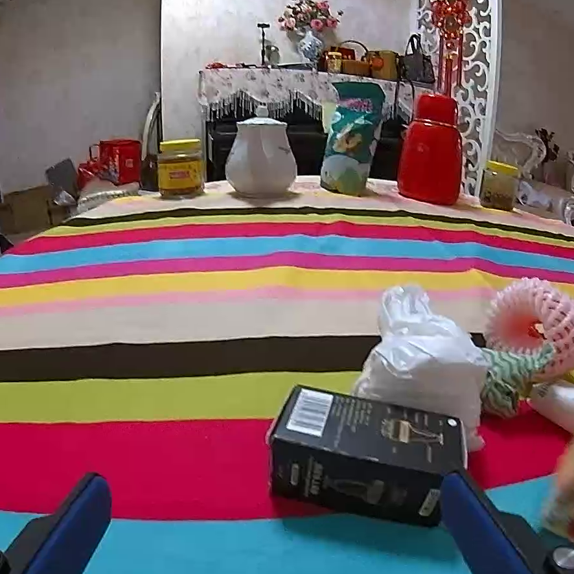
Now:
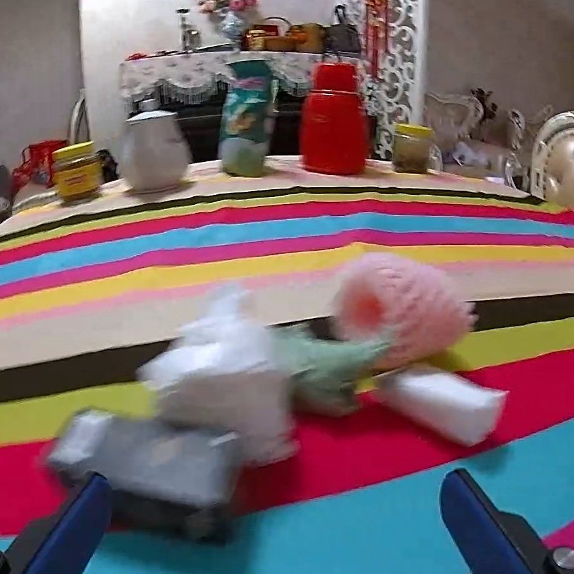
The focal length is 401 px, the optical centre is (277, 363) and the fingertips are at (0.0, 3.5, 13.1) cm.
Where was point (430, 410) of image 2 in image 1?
out of view
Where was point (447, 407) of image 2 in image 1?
out of view
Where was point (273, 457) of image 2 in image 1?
[472, 446]
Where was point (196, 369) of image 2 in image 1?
[427, 357]
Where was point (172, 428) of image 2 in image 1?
[399, 411]
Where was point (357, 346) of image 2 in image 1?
[527, 356]
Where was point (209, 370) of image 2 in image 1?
[438, 359]
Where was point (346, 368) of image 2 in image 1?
[519, 374]
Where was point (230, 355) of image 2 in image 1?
[452, 347]
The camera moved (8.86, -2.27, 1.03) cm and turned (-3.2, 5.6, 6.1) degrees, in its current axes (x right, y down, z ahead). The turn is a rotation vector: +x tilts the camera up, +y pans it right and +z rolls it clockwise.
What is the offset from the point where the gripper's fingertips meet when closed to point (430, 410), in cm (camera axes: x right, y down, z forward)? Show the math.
Match in image 1: out of view, so can't triangulate
Depth by eye ≈ 21.1 cm
Right of the camera ≈ 8.5 cm
Down from the camera ≈ 2.6 cm
Offset = (right, down, depth) - fingertips = (8.5, 2.6, 21.1) - (0.0, 3.5, 13.1) = (8.5, -0.9, 8.0) cm
Would the fingertips close on that exact spot? no
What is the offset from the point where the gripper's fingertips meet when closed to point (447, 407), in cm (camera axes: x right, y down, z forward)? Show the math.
Match in image 1: out of view, so can't triangulate
Depth by eye ≈ 20.4 cm
Right of the camera ≈ 9.3 cm
Down from the camera ≈ 2.4 cm
Offset = (right, down, depth) - fingertips = (9.3, 2.4, 20.4) - (0.0, 3.5, 13.1) = (9.3, -1.1, 7.3) cm
Would the fingertips close on that exact spot? no
